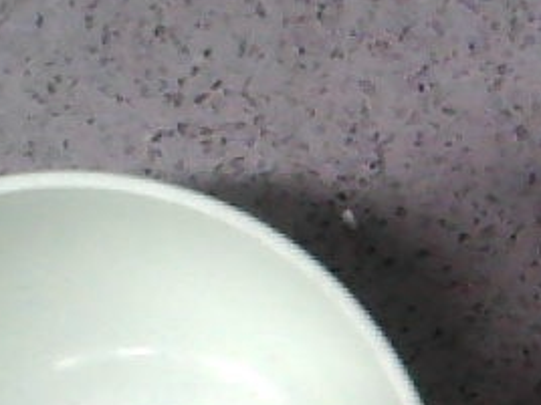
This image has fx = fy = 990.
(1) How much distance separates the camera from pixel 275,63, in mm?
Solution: 236
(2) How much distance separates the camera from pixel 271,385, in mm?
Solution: 206
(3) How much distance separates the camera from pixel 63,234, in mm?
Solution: 190
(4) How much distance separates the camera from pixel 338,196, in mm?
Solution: 225
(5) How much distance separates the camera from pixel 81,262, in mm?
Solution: 198
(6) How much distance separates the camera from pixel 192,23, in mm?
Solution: 243
